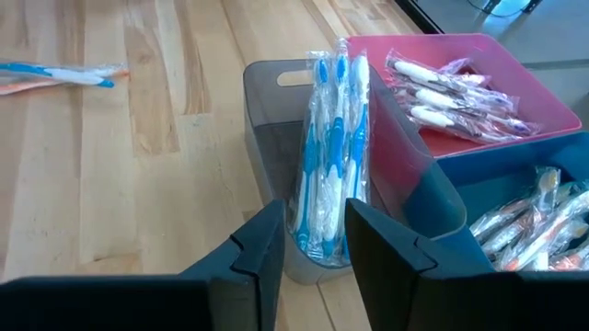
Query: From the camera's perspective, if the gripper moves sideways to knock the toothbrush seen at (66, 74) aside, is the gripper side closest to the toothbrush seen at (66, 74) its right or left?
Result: Left
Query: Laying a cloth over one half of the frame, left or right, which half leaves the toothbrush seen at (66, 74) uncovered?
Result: Right
